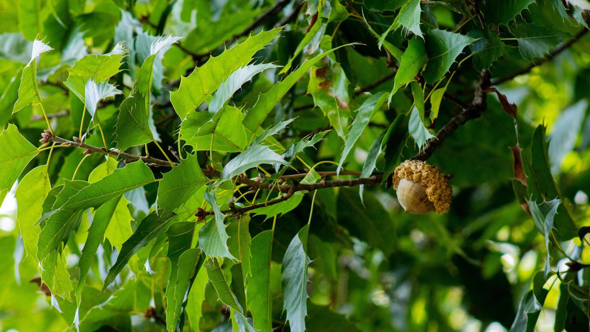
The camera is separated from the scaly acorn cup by 25.5 cm.
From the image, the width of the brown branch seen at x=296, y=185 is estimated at 0.6 cm.
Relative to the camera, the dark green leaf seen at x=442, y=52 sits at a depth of 24.1 cm.
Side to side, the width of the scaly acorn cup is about 2.7 cm.
